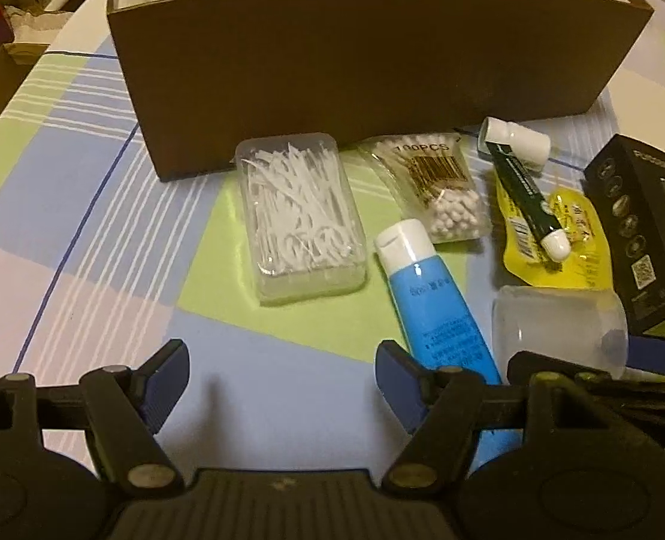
Can you tell if the large brown box at x=377, y=55 is more than 80 mm away from the camera?
(A) No
(B) Yes
(B) Yes
What is the depth value of the white bottle at x=518, y=139?
(A) 263 mm
(B) 567 mm
(C) 122 mm
(D) 57 mm
(A) 263 mm
Say the depth of the floss-pick case at x=299, y=217.
(A) 213 mm
(B) 447 mm
(C) 936 mm
(A) 213 mm
What's the camera-distance offset of the green tube at x=524, y=199 beyond pixel x=534, y=497?
(A) 179 mm
(B) 389 mm
(C) 83 mm
(A) 179 mm
Which sits closer to the camera, the yellow pouch at x=581, y=253 or the blue tube at x=431, y=295, in this frame?
(A) the blue tube
(B) the yellow pouch
(A) the blue tube
Please report the distance between the lens and pixel x=262, y=212.
(A) 211 mm
(B) 644 mm
(C) 306 mm
(D) 444 mm
(A) 211 mm
